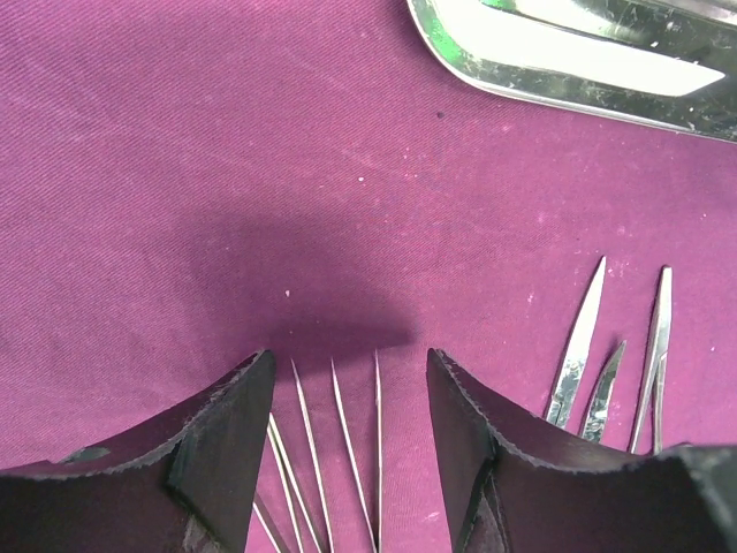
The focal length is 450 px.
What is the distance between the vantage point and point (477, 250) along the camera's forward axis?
0.15 meters

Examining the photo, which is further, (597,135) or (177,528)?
(597,135)

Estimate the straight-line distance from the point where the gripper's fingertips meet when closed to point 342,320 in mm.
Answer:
12

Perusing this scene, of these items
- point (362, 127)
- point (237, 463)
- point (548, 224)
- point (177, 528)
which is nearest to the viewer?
point (177, 528)

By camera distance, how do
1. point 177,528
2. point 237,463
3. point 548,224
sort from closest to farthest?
point 177,528 → point 237,463 → point 548,224

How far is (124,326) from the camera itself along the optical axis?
0.14 metres

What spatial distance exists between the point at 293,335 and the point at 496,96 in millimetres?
100

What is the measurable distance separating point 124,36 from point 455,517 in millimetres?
140

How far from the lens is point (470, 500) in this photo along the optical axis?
0.09m

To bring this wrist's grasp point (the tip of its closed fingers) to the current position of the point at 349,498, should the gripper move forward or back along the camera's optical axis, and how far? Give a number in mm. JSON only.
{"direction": "forward", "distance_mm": 38}

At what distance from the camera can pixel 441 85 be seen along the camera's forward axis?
0.13 m

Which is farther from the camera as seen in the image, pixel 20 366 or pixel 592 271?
pixel 592 271

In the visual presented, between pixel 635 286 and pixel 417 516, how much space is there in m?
0.14

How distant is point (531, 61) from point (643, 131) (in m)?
0.05

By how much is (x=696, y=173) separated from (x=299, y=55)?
0.15 meters

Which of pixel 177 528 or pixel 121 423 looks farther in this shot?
pixel 121 423

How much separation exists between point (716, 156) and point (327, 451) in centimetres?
18.5

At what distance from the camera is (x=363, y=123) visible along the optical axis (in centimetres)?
13.0

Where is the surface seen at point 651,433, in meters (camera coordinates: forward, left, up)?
(0.223, -0.138, -0.077)

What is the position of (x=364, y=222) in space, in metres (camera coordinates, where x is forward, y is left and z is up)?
(0.142, 0.004, 0.018)

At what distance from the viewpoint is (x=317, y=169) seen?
0.13 m

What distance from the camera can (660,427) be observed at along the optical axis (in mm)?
218

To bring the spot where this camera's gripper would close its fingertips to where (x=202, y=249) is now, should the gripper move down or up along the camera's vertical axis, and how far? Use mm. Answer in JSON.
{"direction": "up", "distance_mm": 33}

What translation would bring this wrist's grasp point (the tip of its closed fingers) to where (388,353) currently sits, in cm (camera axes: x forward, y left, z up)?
(1.4, -1.3, -0.2)

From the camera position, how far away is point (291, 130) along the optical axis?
0.12 meters

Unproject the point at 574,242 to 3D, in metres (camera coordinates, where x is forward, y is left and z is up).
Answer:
(0.164, -0.073, 0.014)

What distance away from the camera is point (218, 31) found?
11.2 cm
